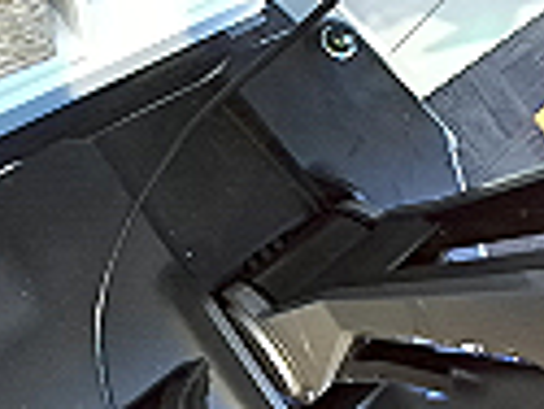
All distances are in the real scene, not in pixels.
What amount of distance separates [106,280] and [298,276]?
192 mm

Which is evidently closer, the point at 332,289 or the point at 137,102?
the point at 332,289

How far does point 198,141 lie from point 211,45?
409mm

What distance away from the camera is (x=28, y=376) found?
340 millimetres

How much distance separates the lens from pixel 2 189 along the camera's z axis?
1.285 ft

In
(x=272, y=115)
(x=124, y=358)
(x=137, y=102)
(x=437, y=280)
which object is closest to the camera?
(x=437, y=280)

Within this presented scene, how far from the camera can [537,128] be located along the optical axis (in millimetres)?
1097

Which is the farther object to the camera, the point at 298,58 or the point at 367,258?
the point at 298,58

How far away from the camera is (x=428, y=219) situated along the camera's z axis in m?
0.277

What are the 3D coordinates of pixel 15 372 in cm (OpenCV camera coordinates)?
(-23.3, 15.2, 33.9)

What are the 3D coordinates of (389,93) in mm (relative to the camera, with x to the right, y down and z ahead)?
(170, -161, 578)

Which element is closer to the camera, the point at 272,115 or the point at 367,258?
the point at 367,258

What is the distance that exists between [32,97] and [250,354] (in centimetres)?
53.3

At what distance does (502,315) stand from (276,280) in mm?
233

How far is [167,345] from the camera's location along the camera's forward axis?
380mm

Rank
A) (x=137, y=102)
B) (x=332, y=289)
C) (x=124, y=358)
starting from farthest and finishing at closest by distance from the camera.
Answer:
(x=137, y=102) > (x=124, y=358) > (x=332, y=289)

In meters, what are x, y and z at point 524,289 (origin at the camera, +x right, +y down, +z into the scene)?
(0.079, 0.027, 0.124)

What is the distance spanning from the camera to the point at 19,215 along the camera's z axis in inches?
15.25

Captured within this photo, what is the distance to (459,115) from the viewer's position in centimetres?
100.6

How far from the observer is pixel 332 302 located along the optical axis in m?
0.235

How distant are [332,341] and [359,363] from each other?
0.090 feet

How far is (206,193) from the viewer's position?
482 mm

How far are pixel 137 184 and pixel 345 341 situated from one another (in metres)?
0.320
